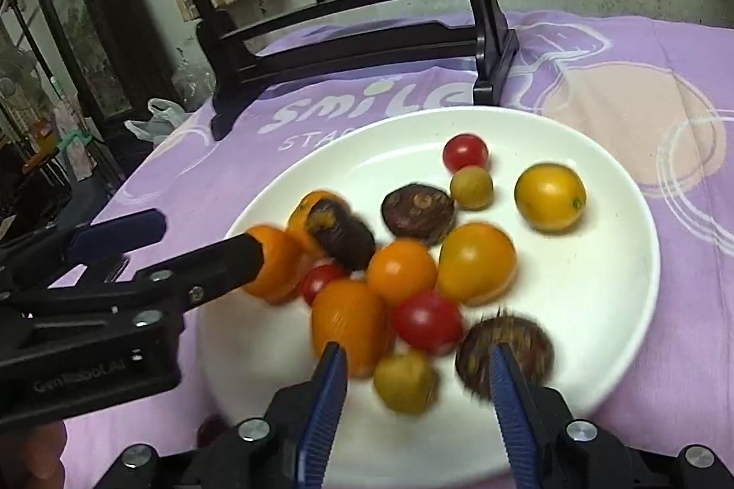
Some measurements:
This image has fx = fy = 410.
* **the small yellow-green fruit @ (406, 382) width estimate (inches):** 1
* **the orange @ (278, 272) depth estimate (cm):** 22
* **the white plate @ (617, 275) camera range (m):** 0.18
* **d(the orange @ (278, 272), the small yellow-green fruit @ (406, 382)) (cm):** 10
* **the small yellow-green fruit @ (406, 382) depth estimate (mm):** 163
